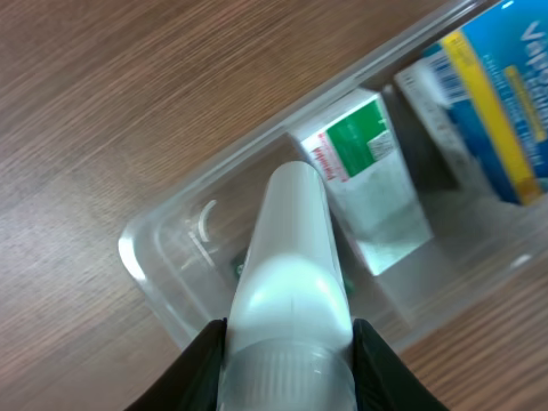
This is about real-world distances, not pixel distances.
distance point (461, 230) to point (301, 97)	0.162 m
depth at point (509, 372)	0.299 m
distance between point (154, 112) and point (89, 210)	0.085 m
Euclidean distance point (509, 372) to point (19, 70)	0.442 m
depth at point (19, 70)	0.262 m
